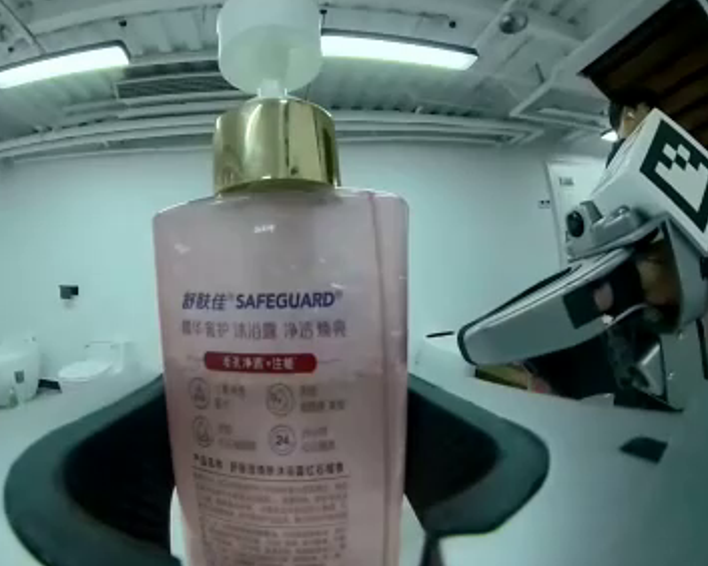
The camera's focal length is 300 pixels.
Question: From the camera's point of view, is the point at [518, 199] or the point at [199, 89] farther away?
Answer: the point at [518, 199]

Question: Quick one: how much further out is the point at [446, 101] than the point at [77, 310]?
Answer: 2.3 feet

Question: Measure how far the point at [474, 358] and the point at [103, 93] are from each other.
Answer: 10.6 feet

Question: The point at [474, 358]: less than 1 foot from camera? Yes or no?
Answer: yes

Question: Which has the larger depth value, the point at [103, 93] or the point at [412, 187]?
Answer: the point at [412, 187]

